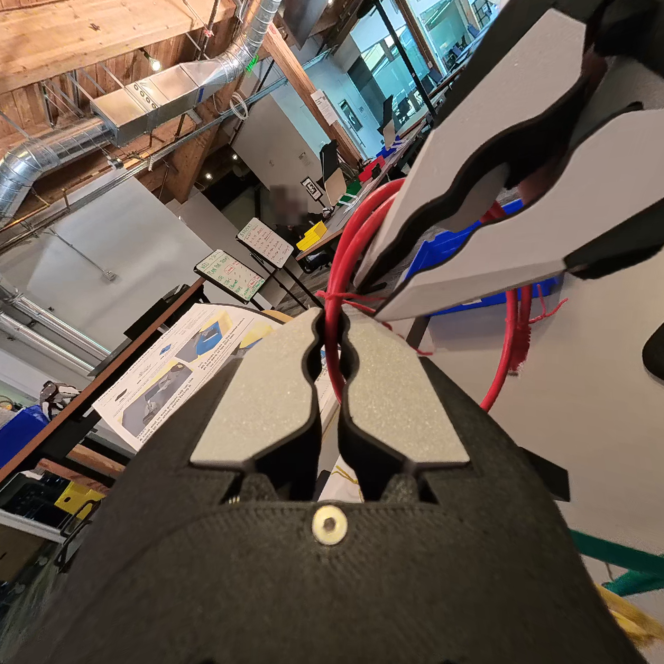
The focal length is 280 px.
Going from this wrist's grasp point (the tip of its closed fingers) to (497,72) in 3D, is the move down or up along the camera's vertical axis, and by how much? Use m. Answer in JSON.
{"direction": "up", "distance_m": 0.073}

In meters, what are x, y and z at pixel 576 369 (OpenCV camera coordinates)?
(0.341, 0.052, 0.389)

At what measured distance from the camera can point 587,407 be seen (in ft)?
1.150

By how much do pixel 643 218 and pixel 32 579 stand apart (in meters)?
6.576

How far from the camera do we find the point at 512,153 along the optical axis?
9.6 centimetres

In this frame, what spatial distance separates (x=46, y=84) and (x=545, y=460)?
179.54 inches

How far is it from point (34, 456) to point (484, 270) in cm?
175.2

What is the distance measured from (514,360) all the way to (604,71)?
12.9 centimetres

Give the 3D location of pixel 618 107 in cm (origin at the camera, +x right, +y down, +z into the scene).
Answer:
(9.0, -7.0, 8.7)

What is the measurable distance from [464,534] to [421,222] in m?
0.097

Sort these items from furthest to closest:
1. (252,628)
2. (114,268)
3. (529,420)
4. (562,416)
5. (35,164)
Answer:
(114,268), (35,164), (529,420), (562,416), (252,628)

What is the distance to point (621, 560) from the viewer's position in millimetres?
197

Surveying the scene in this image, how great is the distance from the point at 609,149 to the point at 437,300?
0.193ft

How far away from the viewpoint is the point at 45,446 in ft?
3.752

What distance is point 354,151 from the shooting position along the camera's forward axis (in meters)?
4.242

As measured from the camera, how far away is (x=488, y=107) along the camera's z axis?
0.090 meters

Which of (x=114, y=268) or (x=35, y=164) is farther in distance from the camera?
(x=114, y=268)

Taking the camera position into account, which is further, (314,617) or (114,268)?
(114,268)

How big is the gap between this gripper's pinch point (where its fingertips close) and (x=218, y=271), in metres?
1.530

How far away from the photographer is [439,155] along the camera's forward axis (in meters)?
0.098

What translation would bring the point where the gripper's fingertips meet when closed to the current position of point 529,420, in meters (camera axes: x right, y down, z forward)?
(0.274, 0.133, 0.243)

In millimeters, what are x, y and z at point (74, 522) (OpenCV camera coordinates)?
(-3259, 2410, 3526)

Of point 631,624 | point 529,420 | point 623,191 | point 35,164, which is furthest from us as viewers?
point 35,164

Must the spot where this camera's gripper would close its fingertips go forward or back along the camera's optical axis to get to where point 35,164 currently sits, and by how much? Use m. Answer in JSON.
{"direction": "forward", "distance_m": 2.147}

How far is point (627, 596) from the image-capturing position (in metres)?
0.239

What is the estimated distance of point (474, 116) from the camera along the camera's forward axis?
9.2 centimetres

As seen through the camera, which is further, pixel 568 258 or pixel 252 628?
pixel 568 258
